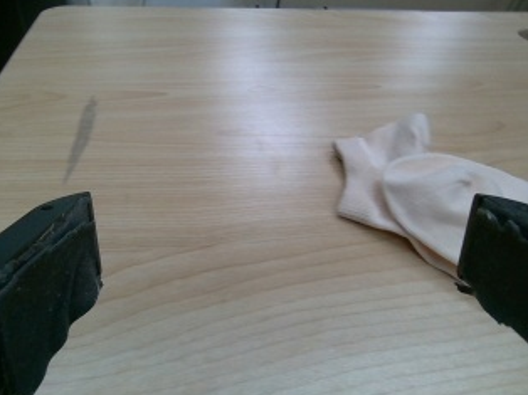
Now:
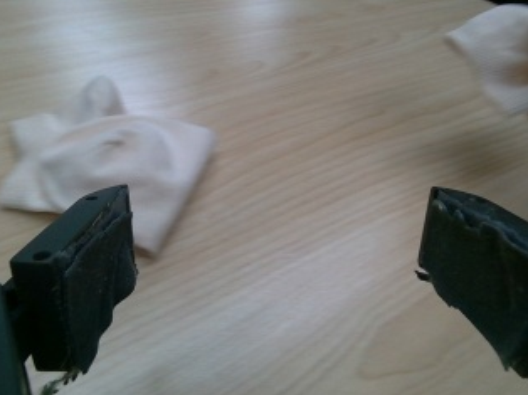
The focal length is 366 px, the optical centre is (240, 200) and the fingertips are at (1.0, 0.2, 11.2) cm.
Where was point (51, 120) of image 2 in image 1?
[363, 144]
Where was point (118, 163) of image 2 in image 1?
[465, 202]
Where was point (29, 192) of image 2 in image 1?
[371, 209]
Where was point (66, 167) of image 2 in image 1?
[417, 194]
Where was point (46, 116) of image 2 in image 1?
[360, 140]
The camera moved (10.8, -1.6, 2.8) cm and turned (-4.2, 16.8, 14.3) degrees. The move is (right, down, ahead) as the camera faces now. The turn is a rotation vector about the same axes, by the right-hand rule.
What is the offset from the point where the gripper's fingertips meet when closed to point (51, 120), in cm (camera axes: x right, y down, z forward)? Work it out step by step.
Match in image 1: (363, 144)
Lens distortion: small
With the camera's turn undone = (363, 144) rotated by (4.2, -16.8, -14.3) degrees = (233, 105)
Shift in x = 233 − 51 = 182 px
Pixels from centre = 233 − 240 = -7 px
Depth = (focal length × move right − pixels from centre × move ahead) ÷ shift = (366 × 10.8 − (-7) × 2.8) ÷ 182 = (3952.8 − (-19.6)) ÷ 182 = 3972.4 ÷ 182 = 21.8 cm
Right of the camera = (x − centre x) × depth ÷ focal length = (51 − 240) × 21.8 ÷ 366 = -11.3 cm
Down from the camera = (y − centre y) × depth ÷ focal length = (120 − 200) × 21.8 ÷ 366 = -4.8 cm
From the fingertips = (right, down, depth) − fingertips = (-11.3, -4.8, 21.8) − (1.0, 0.2, 11.2) = (-12.3, -5.0, 10.6) cm
Between the fingers? no
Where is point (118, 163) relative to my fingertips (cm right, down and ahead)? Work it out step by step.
Match in image 1: (465, 202)
Lens distortion: small
With the camera's turn undone = (465, 202) rotated by (4.2, -16.8, -14.3) degrees = (330, 139)
Shift in x = 330 − 118 = 212 px
Pixels from centre = 330 − 240 = 90 px
Depth = (focal length × move right − pixels from centre × move ahead) ÷ shift = (366 × 10.8 − 90 × 2.8) ÷ 212 = (3952.8 − 252) ÷ 212 = 3700.8 ÷ 212 = 17.5 cm
Right of the camera = (x − centre x) × depth ÷ focal length = (118 − 240) × 17.5 ÷ 366 = -5.8 cm
Down from the camera = (y − centre y) × depth ÷ focal length = (163 − 200) × 17.5 ÷ 366 = -1.8 cm
From the fingertips = (right, down, depth) − fingertips = (-5.8, -1.8, 17.5) − (1.0, 0.2, 11.2) = (-6.8, -2.0, 6.3) cm
Between the fingers? no
